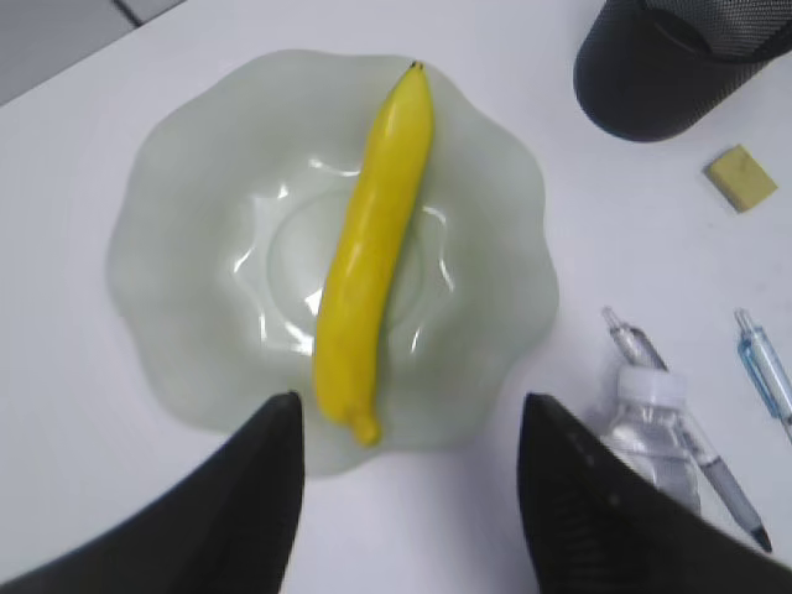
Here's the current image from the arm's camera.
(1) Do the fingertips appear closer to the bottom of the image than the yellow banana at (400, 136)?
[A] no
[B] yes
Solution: B
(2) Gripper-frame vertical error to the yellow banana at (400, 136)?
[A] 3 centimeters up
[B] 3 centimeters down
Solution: A
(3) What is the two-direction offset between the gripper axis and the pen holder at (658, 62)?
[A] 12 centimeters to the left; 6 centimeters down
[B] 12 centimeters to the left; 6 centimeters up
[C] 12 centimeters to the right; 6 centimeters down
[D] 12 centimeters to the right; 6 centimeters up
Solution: D
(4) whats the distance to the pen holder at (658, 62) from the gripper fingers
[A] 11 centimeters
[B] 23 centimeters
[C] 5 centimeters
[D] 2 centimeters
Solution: B
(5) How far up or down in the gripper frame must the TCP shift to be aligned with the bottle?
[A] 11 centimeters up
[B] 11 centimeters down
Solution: B
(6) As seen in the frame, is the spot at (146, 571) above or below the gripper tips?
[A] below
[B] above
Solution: A
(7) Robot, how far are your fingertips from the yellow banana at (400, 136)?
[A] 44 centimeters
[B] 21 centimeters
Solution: B
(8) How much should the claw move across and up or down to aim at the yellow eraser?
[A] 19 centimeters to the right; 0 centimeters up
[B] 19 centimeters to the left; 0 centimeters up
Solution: A
